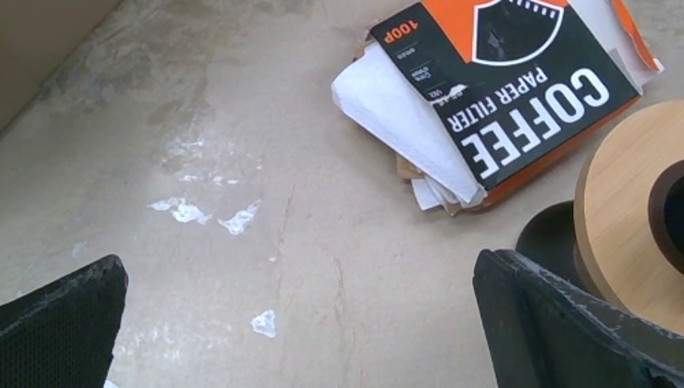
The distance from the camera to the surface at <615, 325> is 96mm.
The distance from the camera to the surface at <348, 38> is 435mm.
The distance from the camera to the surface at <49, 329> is 106mm.
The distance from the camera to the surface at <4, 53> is 347mm.
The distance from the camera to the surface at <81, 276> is 124mm.
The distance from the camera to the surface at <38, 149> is 401mm.
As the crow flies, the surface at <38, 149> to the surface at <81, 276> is 321mm.
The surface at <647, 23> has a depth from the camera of 452mm.
